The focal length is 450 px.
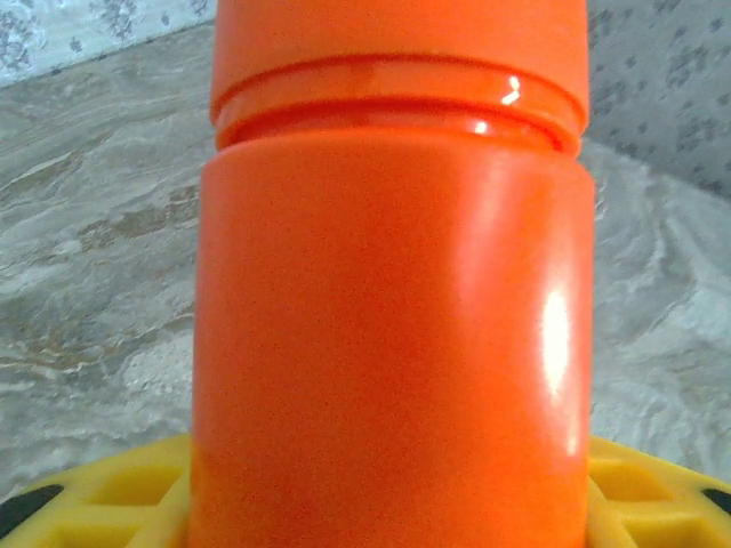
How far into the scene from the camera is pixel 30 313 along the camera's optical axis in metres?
0.27

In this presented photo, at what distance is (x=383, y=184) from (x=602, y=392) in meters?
0.33

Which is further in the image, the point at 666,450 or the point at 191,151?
the point at 191,151

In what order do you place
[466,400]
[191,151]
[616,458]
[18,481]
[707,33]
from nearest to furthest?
[466,400] → [616,458] → [18,481] → [191,151] → [707,33]

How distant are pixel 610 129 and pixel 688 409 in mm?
418

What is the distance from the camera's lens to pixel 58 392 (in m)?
0.24

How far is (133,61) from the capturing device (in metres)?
0.48

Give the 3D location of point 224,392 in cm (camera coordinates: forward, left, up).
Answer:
(5.3, 1.8, -1.4)

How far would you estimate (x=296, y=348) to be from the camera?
0.05 metres

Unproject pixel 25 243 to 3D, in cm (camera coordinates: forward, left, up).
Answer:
(30.0, 23.4, 2.1)

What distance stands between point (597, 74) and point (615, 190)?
0.18 meters

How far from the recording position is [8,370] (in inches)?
9.63

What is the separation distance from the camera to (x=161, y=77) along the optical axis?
1.530ft

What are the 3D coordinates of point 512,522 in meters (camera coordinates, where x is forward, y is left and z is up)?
(0.050, -0.016, -0.028)

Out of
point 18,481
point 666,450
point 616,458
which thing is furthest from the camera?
point 666,450

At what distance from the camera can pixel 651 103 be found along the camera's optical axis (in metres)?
0.56

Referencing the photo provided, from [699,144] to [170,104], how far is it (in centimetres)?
63.0

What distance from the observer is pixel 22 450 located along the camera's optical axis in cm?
22.1

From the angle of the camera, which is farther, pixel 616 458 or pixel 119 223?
pixel 119 223

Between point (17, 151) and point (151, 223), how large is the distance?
0.14m

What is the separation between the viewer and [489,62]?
4.9cm

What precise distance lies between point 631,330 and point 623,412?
0.268 ft

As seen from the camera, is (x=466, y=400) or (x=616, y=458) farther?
(x=616, y=458)
